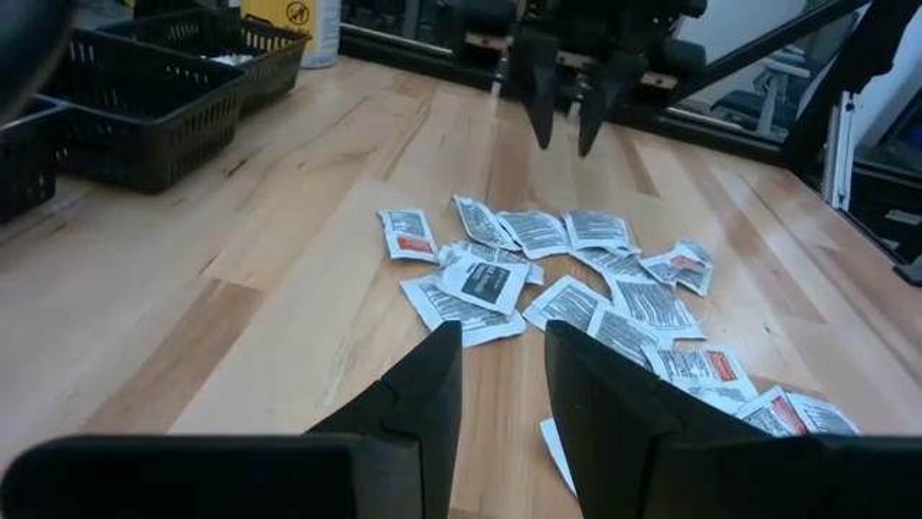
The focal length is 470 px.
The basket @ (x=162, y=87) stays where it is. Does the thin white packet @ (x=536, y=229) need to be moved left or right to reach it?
Left
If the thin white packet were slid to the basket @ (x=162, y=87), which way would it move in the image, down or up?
Up
